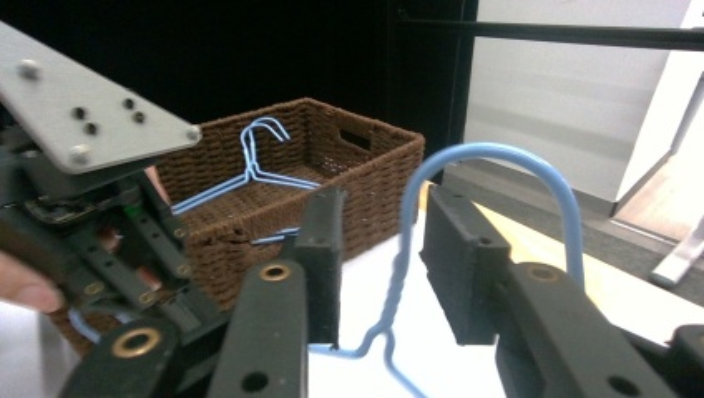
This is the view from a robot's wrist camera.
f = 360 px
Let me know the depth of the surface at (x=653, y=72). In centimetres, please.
The surface at (x=653, y=72) sits about 126cm away.
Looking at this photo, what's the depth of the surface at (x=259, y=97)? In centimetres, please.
The surface at (x=259, y=97) sits about 128cm away.
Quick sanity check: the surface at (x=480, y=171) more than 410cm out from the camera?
No.
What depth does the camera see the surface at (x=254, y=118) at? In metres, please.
About 0.55m.
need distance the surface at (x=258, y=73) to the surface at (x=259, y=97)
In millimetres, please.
Best guess: 88mm.
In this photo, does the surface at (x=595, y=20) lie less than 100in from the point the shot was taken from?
Yes.
